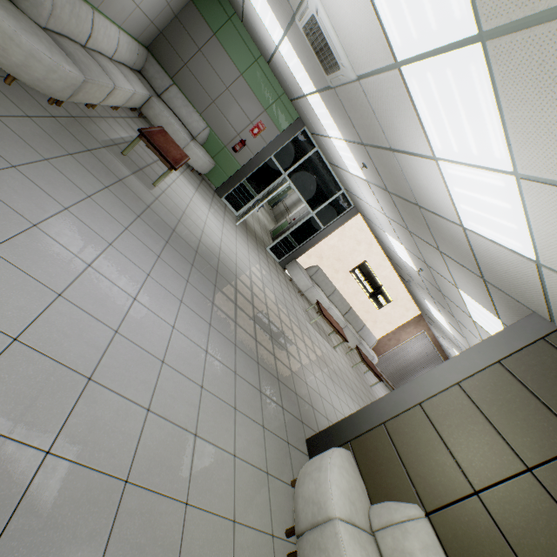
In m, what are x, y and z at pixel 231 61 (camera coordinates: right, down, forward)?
(-1.22, -5.56, 7.14)

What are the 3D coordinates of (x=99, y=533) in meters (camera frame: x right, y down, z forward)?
(-0.96, 1.36, 1.49)

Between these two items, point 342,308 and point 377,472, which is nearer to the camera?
point 377,472

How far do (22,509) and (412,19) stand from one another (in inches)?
149

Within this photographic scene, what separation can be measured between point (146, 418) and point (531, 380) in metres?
3.67

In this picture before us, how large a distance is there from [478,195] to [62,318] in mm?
3780

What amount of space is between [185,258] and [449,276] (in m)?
4.72

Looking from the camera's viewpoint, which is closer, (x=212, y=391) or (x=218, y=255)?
(x=212, y=391)

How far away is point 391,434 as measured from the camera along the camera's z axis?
10.9ft

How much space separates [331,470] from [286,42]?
20.7ft

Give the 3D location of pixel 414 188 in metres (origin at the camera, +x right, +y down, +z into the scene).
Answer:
(1.96, -1.29, 4.00)

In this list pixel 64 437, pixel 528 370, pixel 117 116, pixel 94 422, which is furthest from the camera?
pixel 117 116

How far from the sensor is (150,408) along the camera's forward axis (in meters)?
2.20

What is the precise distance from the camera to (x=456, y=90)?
2.11 meters

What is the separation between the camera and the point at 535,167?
1.92m

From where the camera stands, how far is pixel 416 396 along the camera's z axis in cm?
341

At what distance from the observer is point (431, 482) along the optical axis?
2809 millimetres

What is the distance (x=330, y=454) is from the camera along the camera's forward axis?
303 cm

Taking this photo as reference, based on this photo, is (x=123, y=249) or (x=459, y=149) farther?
(x=123, y=249)

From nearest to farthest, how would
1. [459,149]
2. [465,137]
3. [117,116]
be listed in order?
[465,137] → [459,149] → [117,116]

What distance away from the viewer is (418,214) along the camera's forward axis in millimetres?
4559

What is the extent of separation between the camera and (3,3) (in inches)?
115

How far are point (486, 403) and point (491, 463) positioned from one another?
0.57 meters
